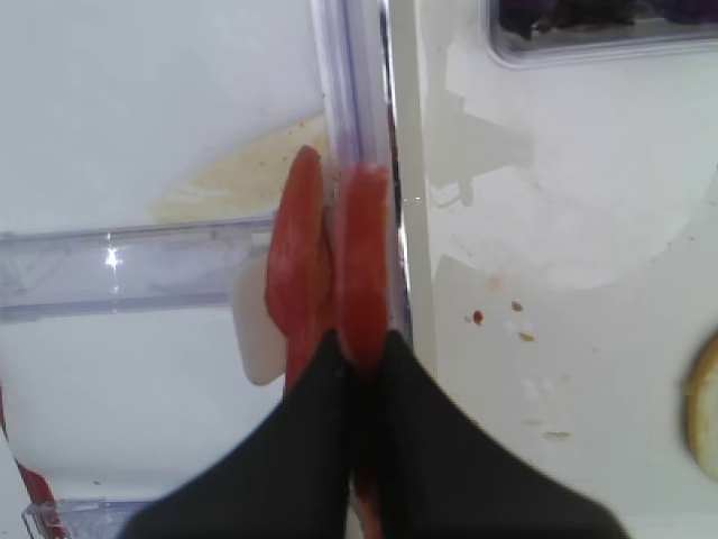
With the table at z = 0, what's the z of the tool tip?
about 3.5 in
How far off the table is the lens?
about 7.6 in
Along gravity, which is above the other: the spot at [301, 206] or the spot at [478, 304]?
the spot at [301, 206]
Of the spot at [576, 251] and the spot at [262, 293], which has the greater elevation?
the spot at [262, 293]
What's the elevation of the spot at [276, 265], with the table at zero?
about 2.0 in
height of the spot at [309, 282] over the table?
about 1.9 in
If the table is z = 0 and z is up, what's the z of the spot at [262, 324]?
about 2.0 in
